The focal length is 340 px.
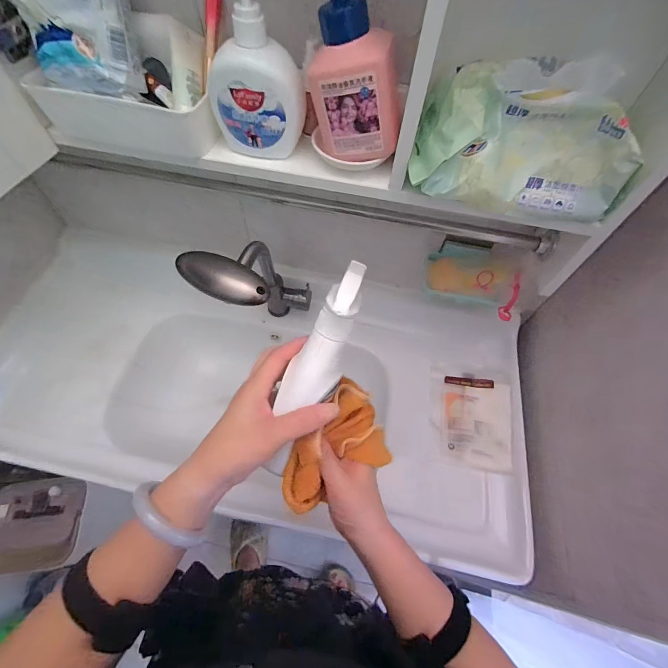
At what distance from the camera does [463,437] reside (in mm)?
610

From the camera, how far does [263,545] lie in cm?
114.1

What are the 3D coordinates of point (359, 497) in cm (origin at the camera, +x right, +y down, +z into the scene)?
(2.4, 15.3, 31.4)

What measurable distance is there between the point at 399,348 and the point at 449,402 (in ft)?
0.473

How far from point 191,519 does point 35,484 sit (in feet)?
2.598

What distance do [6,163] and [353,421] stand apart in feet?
1.601

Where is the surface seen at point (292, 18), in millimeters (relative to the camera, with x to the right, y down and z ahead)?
(-45, -341, 363)

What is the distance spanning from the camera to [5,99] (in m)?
0.364

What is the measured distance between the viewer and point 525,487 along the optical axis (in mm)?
547

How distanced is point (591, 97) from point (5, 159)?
24.18 inches

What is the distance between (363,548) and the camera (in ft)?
0.993

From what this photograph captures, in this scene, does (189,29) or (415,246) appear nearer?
(189,29)

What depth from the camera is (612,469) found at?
43.1 centimetres

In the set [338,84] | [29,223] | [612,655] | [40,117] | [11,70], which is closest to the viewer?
[338,84]

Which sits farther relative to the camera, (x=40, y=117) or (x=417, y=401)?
(x=417, y=401)

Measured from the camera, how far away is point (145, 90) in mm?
388

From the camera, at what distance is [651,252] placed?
0.432 metres

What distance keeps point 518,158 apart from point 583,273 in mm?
312

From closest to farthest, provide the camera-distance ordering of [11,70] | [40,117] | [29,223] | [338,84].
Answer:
[338,84]
[11,70]
[40,117]
[29,223]

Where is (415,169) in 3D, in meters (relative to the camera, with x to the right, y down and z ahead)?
(0.086, -0.174, 0.355)

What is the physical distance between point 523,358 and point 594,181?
0.398 meters

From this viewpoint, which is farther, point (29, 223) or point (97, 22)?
point (29, 223)

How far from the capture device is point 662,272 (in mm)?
408
